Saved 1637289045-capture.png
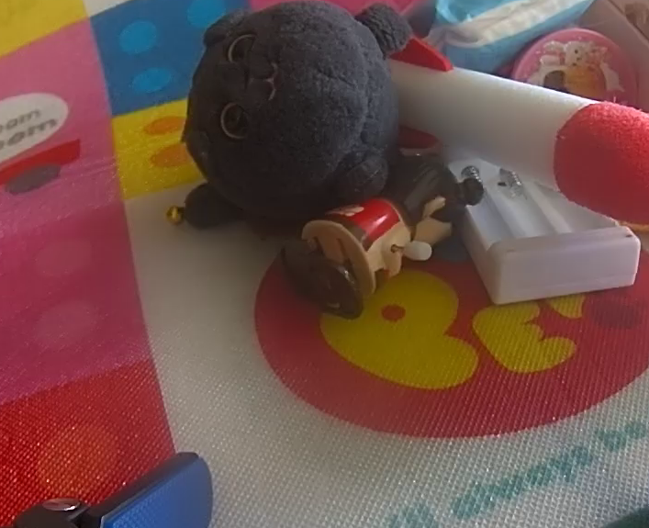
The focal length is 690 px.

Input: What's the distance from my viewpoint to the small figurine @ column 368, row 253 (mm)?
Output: Estimated at 189 millimetres.
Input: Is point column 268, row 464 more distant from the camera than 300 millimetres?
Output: no
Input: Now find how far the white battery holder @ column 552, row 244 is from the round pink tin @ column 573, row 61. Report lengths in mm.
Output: About 101 millimetres.
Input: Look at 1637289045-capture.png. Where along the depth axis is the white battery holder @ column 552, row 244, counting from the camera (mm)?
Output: About 190 millimetres from the camera.
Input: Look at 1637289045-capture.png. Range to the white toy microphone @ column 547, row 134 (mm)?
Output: About 181 millimetres from the camera.
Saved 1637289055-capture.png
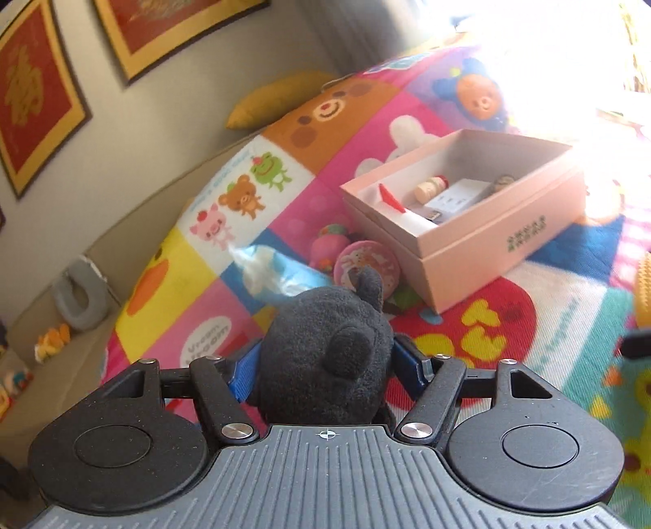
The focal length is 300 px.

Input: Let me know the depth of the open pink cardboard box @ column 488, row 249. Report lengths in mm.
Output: 197 millimetres.
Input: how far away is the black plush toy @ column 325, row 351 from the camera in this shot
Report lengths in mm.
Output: I'd estimate 117 millimetres.
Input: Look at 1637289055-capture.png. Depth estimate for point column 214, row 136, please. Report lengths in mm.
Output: Close to 1073 millimetres.
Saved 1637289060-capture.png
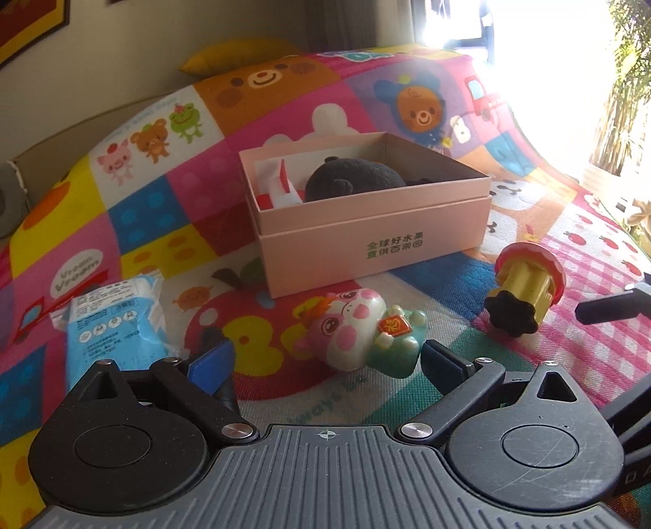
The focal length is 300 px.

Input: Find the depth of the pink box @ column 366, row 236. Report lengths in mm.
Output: Roughly 210 millimetres.
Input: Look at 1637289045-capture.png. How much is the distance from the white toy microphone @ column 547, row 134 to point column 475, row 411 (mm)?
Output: 79 millimetres or so.
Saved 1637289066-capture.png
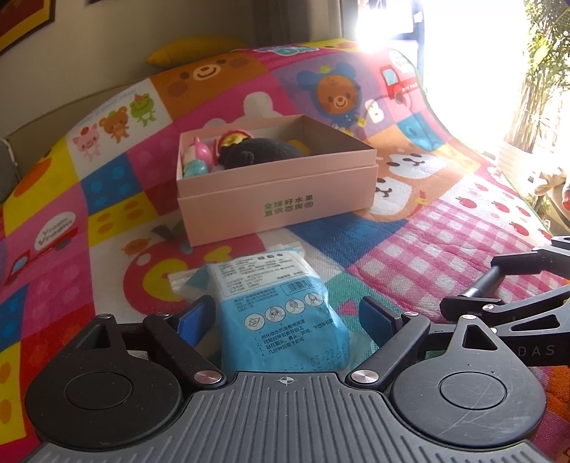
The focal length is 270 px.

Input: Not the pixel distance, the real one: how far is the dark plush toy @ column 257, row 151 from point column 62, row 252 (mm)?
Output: 263 millimetres or so.
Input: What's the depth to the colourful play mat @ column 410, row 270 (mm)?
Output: About 203 millimetres from the camera.
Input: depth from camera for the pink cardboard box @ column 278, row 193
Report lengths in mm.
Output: It's 235 millimetres away.
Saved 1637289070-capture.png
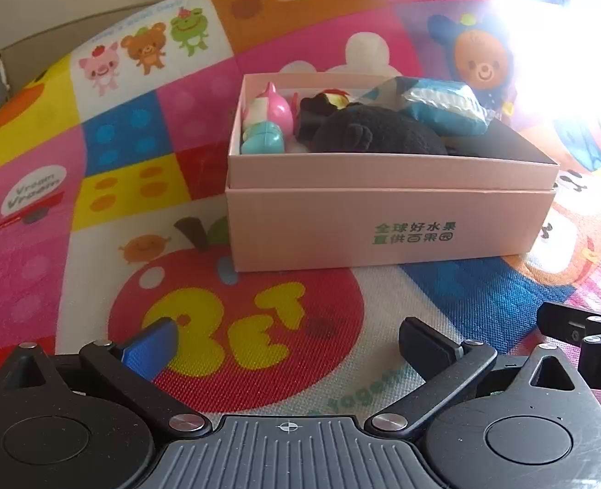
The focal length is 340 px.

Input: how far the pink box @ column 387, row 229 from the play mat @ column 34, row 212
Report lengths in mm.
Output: ~283 millimetres
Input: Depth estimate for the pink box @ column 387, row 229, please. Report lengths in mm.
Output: I'd estimate 174 millimetres.
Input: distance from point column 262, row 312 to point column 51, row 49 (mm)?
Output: approx 1164 millimetres
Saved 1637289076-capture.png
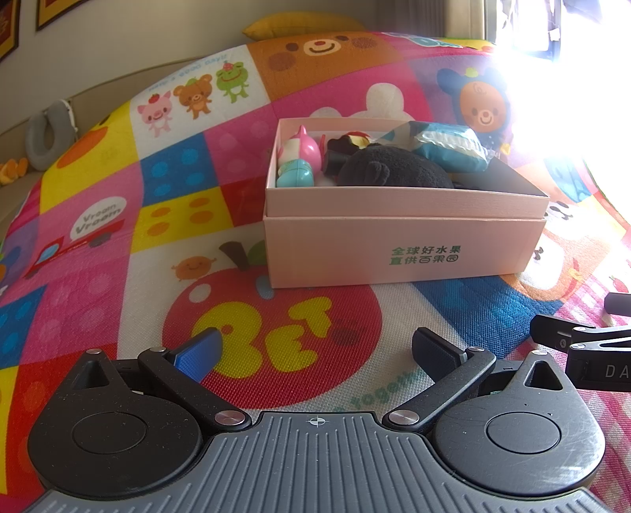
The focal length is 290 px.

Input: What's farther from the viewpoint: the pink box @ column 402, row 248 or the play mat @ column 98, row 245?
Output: The play mat is farther.
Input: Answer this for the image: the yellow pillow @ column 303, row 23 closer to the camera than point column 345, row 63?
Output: no
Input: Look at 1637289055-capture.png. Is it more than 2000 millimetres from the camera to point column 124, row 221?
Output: no
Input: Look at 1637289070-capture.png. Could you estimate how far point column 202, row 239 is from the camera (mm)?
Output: It's roughly 207 millimetres from the lens.
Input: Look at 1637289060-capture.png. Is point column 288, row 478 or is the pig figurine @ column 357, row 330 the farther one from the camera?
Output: The pig figurine @ column 357, row 330 lies farther out.
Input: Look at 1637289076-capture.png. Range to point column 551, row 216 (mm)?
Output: Estimated at 274 millimetres.
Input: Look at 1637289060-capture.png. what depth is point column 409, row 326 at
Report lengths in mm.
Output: It's roughly 144 millimetres from the lens.
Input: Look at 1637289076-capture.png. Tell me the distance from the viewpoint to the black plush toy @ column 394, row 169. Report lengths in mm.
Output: About 183 millimetres.
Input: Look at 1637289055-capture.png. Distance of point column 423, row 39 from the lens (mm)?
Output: 542 millimetres or so.
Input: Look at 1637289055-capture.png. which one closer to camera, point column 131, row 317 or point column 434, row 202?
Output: The nearer one is point column 434, row 202.
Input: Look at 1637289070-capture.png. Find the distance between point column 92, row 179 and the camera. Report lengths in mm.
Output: The depth is 273 millimetres.
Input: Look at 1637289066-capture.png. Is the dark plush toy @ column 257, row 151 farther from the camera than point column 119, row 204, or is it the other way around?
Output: point column 119, row 204
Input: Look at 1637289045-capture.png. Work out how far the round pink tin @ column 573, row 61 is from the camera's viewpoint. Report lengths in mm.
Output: It's about 250 millimetres away.
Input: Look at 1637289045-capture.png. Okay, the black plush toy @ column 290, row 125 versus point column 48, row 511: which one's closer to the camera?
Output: It's point column 48, row 511.
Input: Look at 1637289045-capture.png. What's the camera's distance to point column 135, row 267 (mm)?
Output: I'd say 227 millimetres.
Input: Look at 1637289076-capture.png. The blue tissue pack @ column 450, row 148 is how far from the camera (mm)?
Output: About 192 millimetres from the camera.
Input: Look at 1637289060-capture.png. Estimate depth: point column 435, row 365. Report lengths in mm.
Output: Estimated at 120 millimetres.
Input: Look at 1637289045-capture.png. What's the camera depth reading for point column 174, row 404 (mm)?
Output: About 174 millimetres.
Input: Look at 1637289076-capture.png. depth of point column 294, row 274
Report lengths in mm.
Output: That's 178 millimetres.
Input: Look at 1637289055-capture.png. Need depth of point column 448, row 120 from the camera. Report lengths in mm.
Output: That's 383 millimetres.
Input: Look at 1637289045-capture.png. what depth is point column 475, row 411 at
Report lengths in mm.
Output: Looks like 165 millimetres.
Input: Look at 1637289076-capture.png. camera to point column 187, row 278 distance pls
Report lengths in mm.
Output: The camera is 194 millimetres from point column 187, row 278.
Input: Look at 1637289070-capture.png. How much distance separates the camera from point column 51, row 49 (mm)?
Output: Close to 747 millimetres.
